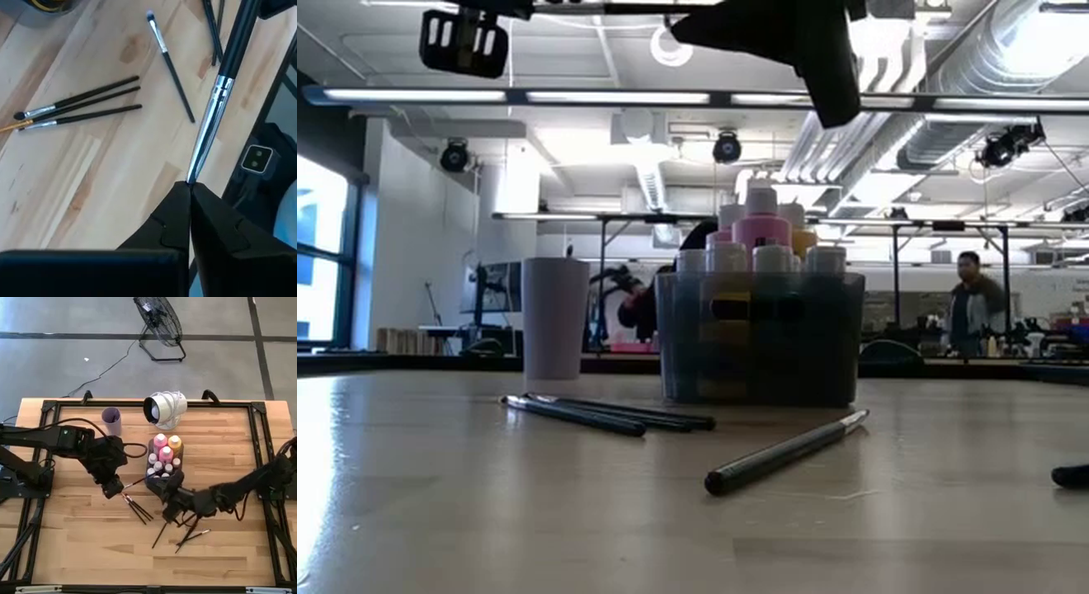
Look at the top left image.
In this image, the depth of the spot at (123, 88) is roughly 31.9 centimeters.
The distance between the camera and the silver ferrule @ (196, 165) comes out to 9.8 centimeters.
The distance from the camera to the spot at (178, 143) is 37.2 centimeters.
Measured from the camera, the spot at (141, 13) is 31.7 centimeters away.
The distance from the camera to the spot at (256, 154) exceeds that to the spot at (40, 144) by 13.7 centimeters.
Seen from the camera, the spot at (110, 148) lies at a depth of 32.2 centimeters.
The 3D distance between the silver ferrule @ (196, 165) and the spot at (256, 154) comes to 35.5 centimeters.
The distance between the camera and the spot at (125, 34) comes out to 31.1 centimeters.
